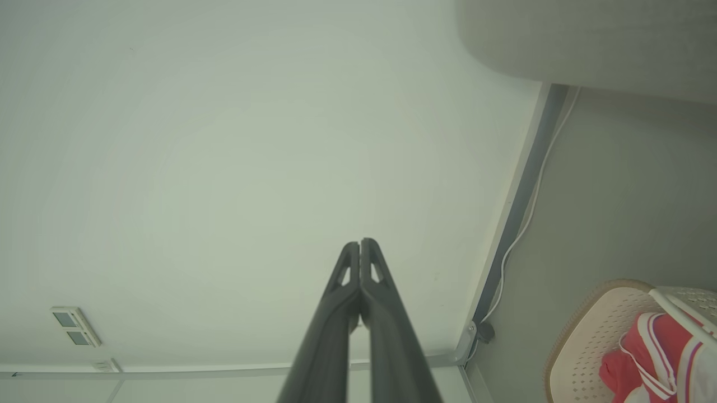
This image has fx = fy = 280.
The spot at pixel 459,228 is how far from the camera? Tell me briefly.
The depth is 31.0 inches.
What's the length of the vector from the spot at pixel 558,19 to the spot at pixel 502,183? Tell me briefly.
22.6 inches
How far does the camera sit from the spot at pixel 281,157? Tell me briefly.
25.0 inches, roughly.
